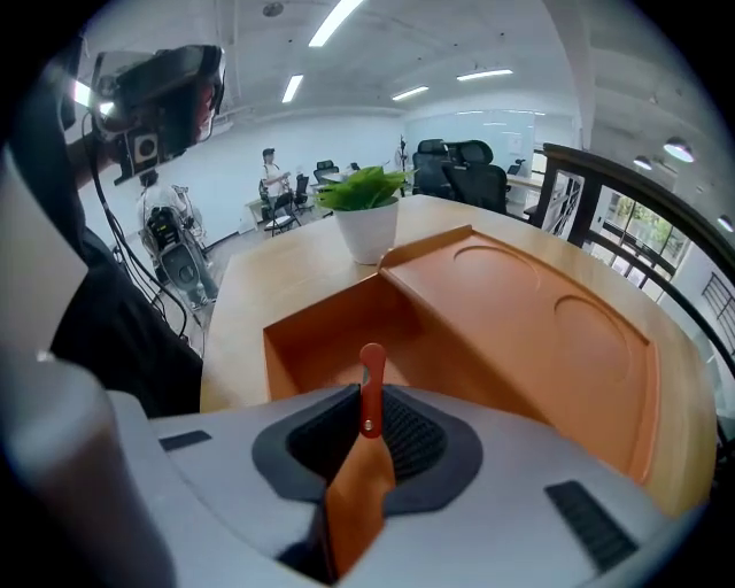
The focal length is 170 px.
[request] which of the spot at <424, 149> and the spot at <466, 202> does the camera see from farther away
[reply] The spot at <424, 149>.
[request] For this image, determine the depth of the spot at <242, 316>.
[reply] 24.5 cm.
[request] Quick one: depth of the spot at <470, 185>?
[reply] 94.6 cm.
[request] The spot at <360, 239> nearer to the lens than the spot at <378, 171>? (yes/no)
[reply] No.
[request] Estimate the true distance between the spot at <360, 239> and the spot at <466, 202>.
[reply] 135.4 cm.
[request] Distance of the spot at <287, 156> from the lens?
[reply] 366.0 cm.
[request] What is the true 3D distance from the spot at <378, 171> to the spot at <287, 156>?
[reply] 549.4 cm.
